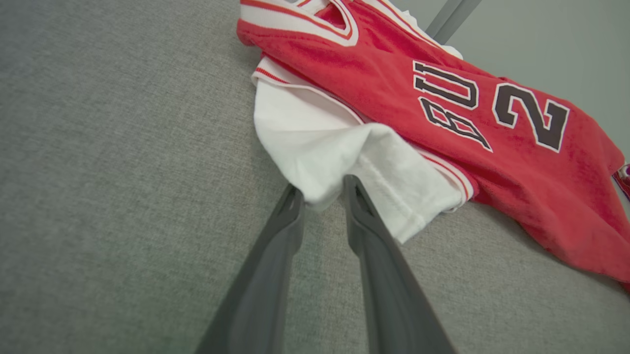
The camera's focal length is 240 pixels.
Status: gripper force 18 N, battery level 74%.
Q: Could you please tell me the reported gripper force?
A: The reported gripper force is 18 N.
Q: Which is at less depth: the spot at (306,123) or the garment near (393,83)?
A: the spot at (306,123)
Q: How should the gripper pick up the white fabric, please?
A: Pinch a raised fold gently
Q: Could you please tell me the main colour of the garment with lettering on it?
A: Red
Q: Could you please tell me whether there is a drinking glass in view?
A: No, there isn't
